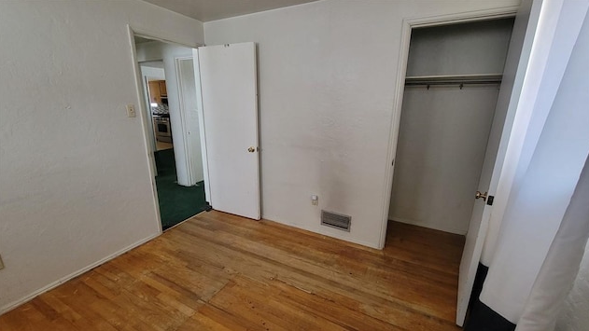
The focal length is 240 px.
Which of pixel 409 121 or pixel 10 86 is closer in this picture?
pixel 10 86

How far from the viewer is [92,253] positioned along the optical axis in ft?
6.63

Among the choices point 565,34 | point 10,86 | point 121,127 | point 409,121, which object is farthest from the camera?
point 409,121

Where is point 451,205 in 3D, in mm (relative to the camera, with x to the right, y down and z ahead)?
(1727, 442, 2624)

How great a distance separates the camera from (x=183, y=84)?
3.57 metres

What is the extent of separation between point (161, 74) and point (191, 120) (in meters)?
2.32

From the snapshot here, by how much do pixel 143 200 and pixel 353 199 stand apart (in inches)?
81.2

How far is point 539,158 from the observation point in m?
0.79

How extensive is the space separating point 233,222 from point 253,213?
247 mm

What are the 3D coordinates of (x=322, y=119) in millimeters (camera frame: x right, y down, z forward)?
(269, -439, 2286)

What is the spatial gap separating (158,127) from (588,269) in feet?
26.8

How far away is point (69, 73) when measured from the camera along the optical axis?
68.2 inches

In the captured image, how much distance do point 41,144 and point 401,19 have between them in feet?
9.04

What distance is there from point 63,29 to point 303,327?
8.51 feet

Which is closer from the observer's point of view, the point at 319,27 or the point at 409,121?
the point at 319,27

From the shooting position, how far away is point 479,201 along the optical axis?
5.18ft

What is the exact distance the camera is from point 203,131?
2.92 metres

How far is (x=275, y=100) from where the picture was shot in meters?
2.46

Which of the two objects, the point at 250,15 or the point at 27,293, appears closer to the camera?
the point at 27,293

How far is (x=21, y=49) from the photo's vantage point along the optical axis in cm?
151

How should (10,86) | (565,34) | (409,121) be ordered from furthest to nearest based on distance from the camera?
(409,121) → (10,86) → (565,34)

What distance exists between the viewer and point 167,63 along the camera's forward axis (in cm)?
354

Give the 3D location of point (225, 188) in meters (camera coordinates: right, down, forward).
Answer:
(-0.86, 0.29, 2.98)
